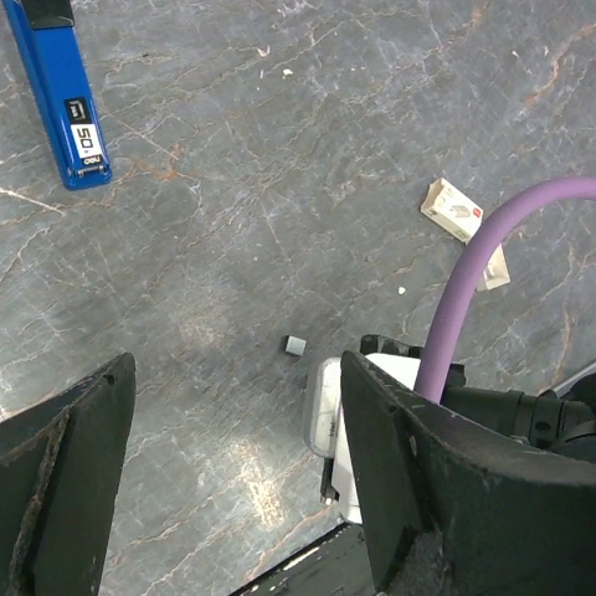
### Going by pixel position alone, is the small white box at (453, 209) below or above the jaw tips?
above

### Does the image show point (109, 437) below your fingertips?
yes

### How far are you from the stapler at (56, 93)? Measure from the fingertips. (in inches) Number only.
8.9

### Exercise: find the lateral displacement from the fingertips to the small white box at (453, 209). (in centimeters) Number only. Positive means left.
-18.6

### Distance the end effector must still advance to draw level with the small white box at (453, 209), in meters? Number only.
0.251

